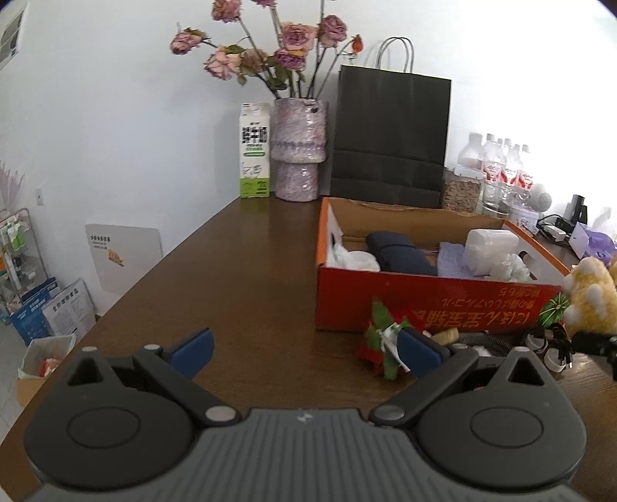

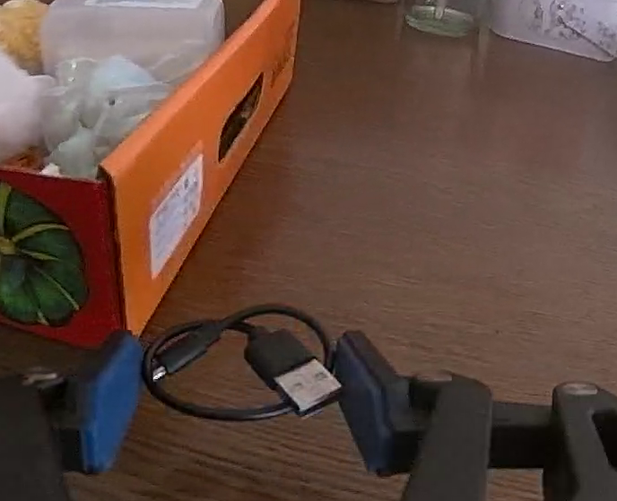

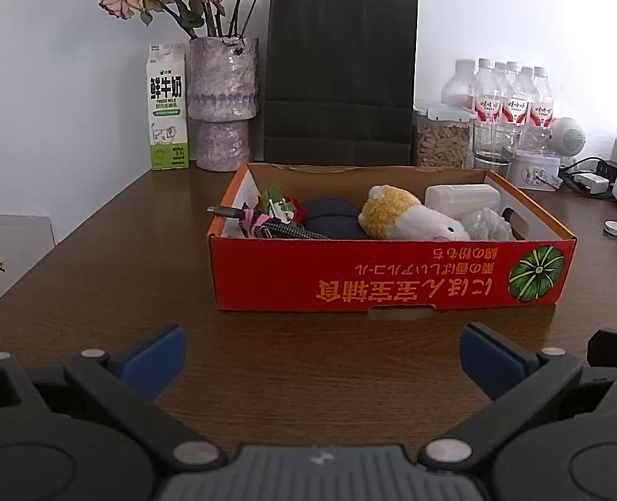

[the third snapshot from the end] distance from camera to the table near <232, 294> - 33.3 centimeters.
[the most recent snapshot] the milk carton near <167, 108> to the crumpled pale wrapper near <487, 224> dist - 59.0 centimeters.
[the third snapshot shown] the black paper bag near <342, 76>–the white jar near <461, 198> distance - 34.1 centimeters.
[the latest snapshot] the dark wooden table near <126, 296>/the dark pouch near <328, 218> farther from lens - The dark pouch.
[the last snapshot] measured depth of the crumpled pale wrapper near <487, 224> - 43.1 centimeters.
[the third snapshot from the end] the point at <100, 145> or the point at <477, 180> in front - The point at <477, 180>.
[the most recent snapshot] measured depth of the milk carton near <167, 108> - 73.4 centimeters.
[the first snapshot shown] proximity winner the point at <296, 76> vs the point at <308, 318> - The point at <308, 318>.
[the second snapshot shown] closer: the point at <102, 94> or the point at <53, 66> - The point at <102, 94>.
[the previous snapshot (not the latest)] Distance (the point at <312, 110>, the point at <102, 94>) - 14.2 centimeters.
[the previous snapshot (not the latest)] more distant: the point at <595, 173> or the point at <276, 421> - The point at <595, 173>.
